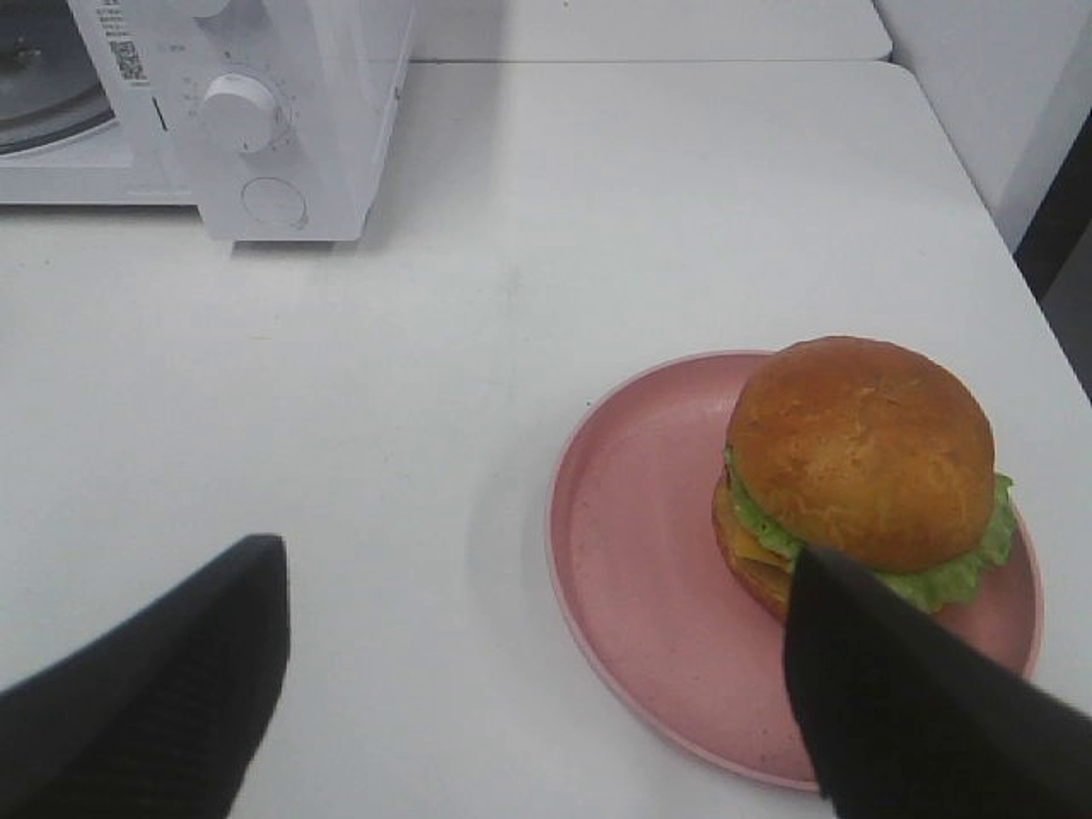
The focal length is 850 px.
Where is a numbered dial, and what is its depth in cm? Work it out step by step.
Location: (241, 115)
Edges: (213, 141), (267, 87)
Size in pixels = √((267 - 213)² + (141 - 87)²) = 76 px
Physical size ≈ 4.0 cm
Distance from the camera = focal length × physical size / size in pixels = 850 × 4.0 / 76 = 44.7 cm
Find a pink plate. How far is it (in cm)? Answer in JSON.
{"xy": [676, 638], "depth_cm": 36.0}
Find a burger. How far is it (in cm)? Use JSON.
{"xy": [859, 447], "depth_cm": 31.2}
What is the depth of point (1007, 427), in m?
0.437
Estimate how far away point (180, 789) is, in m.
0.083
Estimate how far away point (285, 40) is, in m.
0.416
